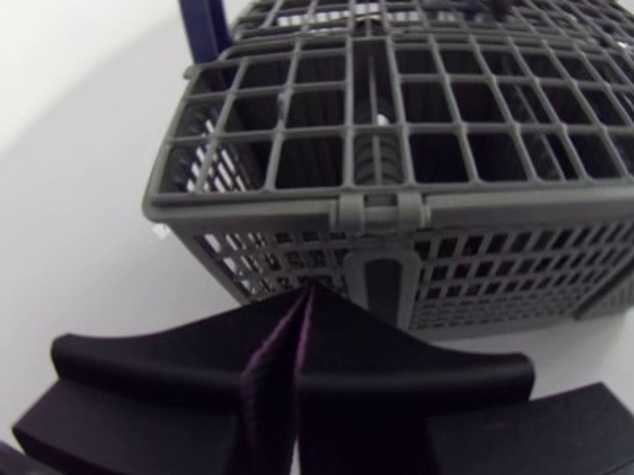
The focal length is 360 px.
If you measured straight from the point at (127, 118) to the point at (104, 29) with a ruler, what would you get? ~0.24m
Which has the larger depth value, the point at (532, 325) or the point at (185, 276)? Farther: the point at (185, 276)
Find the difference in distance from the camera, the point at (104, 29) versus the point at (85, 257). About 0.17m.
hey which is further back, the point at (222, 298) or the point at (127, 118) My answer is the point at (127, 118).
How much distance separates the camera from the point at (513, 315)? Approximately 0.14m.
How far is the point at (222, 298) to the point at (532, 325)? Best guess: 0.17m.
